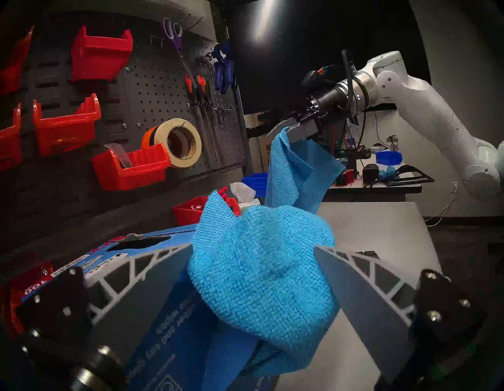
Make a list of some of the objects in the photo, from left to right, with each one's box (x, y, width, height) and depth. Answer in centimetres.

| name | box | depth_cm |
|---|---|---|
| red plastic bin | [71, 25, 62, 56] | 27.4 |
| red plastic bin | [92, 144, 79, 47] | 33.8 |
| tape roll | [142, 118, 60, 50] | 49.4 |
| purple scissors | [162, 8, 41, 47] | 43.2 |
| red plastic bin | [172, 187, 69, 39] | 46.9 |
| blue clamp | [211, 39, 24, 55] | 64.1 |
| large black screen | [229, 0, 201, 114] | 52.7 |
| white tissue box | [238, 198, 22, 15] | 70.1 |
| blue plastic bin | [242, 173, 26, 24] | 73.9 |
| blue plastic bin | [375, 151, 27, 15] | 123.4 |

